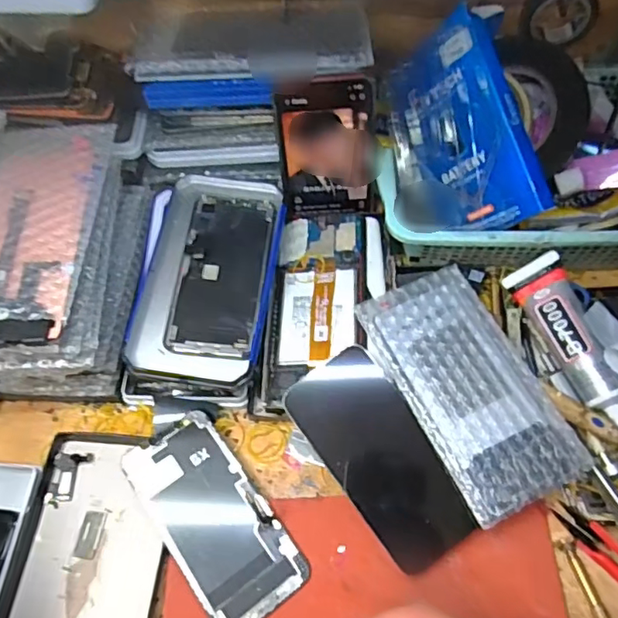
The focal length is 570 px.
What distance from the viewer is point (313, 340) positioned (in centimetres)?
43.0

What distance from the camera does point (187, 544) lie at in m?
0.381

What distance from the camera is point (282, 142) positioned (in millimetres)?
445

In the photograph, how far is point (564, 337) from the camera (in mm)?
416

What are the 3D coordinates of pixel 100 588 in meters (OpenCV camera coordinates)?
(-0.139, 0.187, 0.380)

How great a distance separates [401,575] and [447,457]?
8.2 cm

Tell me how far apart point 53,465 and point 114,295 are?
0.435 ft

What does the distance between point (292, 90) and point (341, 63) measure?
3.9cm

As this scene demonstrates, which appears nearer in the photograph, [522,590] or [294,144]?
[522,590]

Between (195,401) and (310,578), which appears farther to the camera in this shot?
(195,401)

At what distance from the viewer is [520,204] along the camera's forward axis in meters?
0.395

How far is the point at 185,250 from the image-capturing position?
0.450m

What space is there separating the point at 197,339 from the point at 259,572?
164 millimetres

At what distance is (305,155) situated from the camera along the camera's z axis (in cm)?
45.1

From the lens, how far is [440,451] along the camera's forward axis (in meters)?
0.375

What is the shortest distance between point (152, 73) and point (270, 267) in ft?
0.536

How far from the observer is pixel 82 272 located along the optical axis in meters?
0.383

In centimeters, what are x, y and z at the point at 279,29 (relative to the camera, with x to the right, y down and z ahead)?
(-2.2, -21.0, 42.8)

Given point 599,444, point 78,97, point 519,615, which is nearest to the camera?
point 519,615

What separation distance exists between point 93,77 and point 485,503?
426 mm

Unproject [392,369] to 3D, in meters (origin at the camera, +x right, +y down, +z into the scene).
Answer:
(0.058, 0.043, 0.400)

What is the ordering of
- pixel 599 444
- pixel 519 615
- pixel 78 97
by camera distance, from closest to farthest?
pixel 519 615
pixel 599 444
pixel 78 97
